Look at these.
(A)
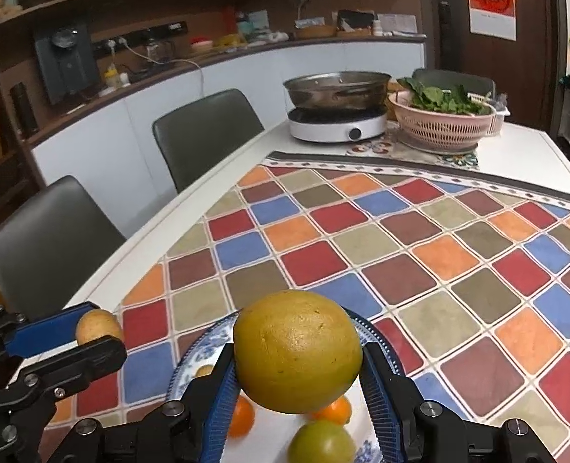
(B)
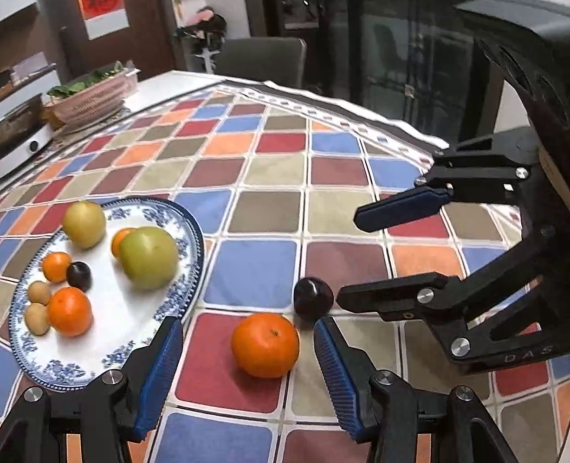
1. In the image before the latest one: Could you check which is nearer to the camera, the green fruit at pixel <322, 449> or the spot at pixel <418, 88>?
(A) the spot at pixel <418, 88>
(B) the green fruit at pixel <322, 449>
B
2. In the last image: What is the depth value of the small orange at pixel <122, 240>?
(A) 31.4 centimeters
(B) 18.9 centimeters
B
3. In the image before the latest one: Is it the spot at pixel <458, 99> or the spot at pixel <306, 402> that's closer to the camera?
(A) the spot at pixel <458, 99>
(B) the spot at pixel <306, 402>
B
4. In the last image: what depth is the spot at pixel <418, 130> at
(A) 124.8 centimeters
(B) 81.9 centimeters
A
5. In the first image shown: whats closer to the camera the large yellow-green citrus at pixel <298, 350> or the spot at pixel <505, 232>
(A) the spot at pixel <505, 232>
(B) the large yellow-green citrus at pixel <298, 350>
B
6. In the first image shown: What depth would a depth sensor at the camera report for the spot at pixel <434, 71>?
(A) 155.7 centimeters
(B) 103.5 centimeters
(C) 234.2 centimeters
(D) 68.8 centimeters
B
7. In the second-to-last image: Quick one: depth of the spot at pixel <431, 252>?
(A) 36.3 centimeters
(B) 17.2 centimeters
A
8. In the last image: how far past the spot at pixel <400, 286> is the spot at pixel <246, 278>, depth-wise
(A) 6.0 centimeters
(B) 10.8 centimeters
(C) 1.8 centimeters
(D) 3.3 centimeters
B
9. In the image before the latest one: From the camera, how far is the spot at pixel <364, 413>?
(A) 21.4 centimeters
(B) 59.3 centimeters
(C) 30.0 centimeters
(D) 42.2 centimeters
A
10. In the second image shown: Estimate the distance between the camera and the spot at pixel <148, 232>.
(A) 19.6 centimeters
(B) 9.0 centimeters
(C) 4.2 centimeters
A
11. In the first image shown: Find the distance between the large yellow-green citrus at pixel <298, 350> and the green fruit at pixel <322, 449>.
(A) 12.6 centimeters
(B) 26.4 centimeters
A
